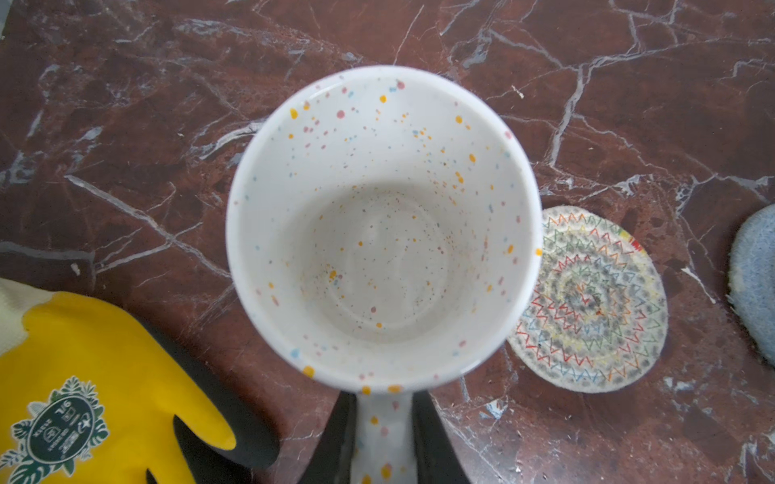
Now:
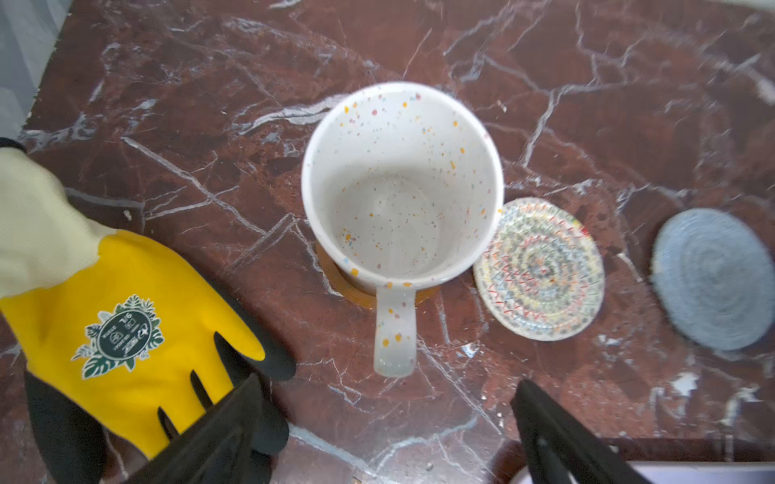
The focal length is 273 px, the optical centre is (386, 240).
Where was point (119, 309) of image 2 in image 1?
[55, 396]
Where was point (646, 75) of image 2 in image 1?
[703, 32]
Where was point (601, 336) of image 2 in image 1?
[667, 380]
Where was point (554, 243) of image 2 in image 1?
[597, 262]
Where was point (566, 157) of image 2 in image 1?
[604, 149]
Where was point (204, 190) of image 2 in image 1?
[161, 231]
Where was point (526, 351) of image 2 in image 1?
[569, 406]
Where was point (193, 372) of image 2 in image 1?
[147, 470]
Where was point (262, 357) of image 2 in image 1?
[232, 445]
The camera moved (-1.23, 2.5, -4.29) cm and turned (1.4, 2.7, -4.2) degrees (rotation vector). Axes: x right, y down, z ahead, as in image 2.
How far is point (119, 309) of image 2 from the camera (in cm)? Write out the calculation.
Match in image 1: (55, 396)
Lens distortion: small, but non-square pixels can throw off triangulation
Depth ≈ 17.2 cm
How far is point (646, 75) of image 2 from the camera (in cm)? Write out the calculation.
Match in image 1: (703, 32)
Lens distortion: small, but non-square pixels can throw off triangulation
Depth ≈ 26.7 cm
